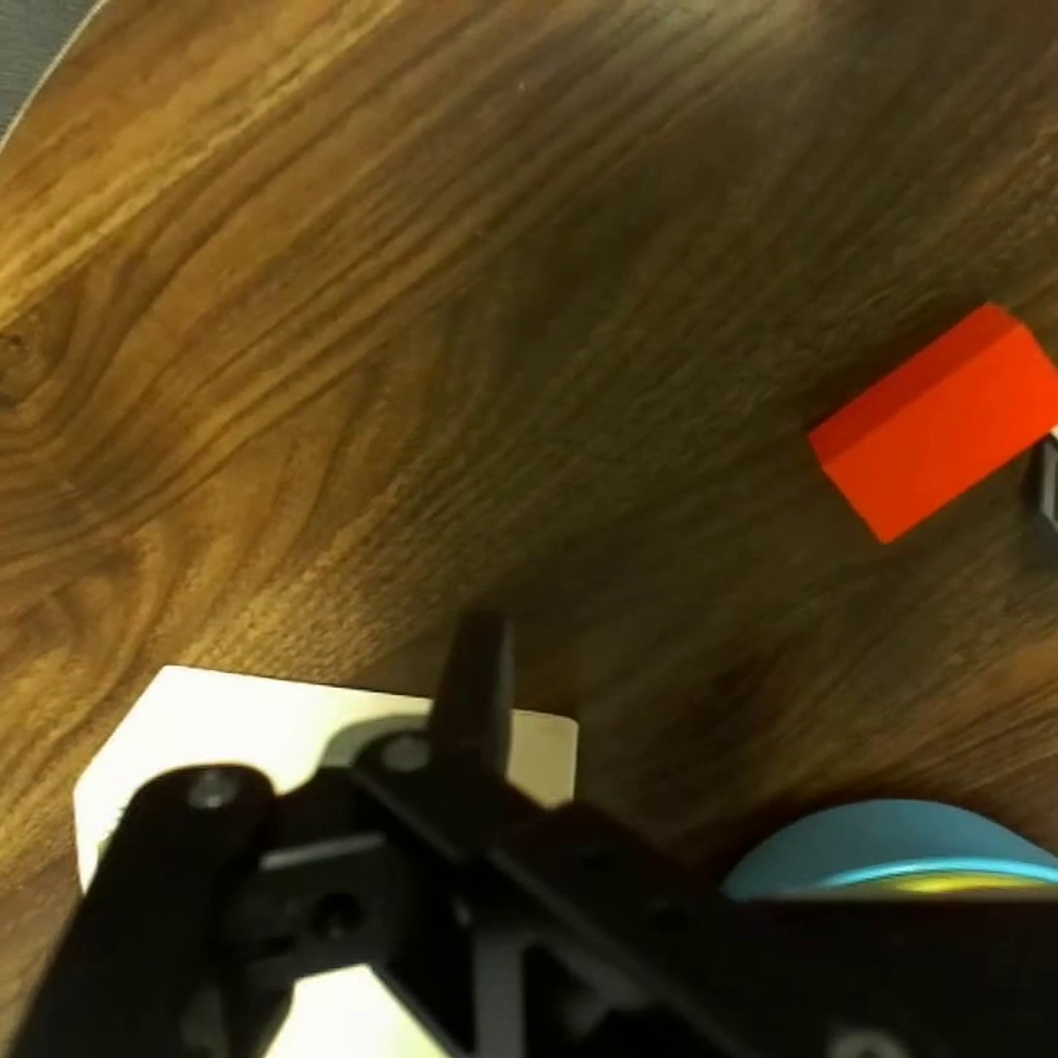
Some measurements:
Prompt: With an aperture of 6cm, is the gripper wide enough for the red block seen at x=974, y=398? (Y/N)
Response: Y

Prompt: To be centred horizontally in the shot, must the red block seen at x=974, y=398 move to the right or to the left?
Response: left

